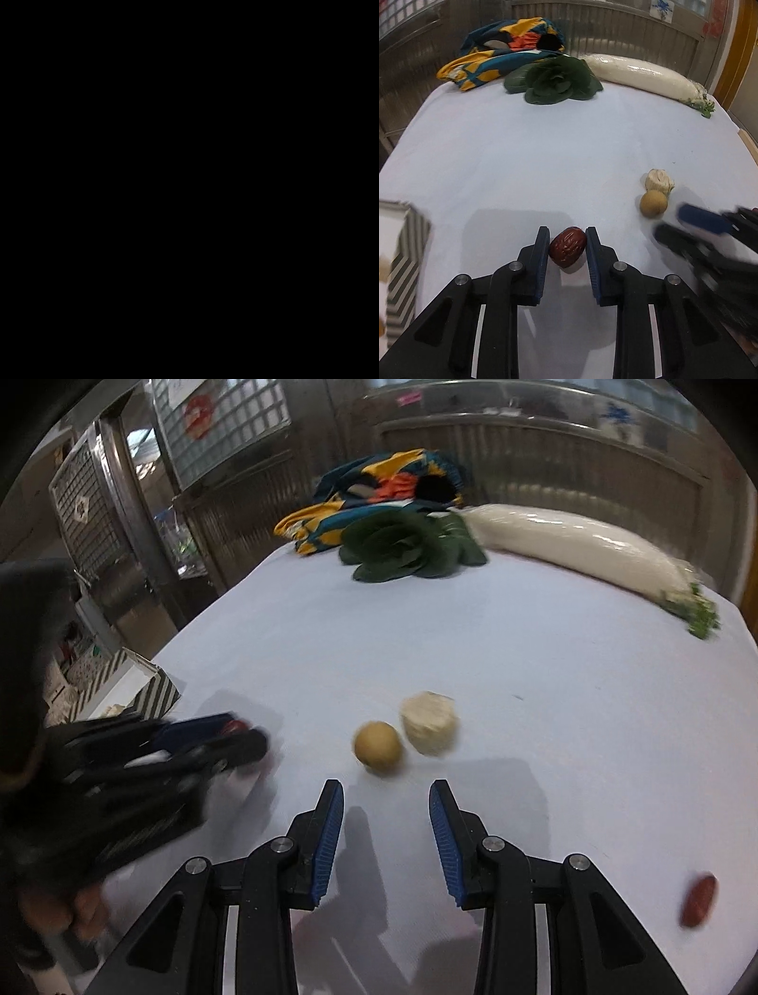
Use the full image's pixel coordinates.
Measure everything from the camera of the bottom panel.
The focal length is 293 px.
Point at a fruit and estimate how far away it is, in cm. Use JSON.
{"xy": [378, 746], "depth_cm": 13.7}
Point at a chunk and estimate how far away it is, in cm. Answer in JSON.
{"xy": [429, 723], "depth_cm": 14.2}
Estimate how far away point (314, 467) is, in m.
0.476
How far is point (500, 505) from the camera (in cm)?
26.6
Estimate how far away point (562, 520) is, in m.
0.222
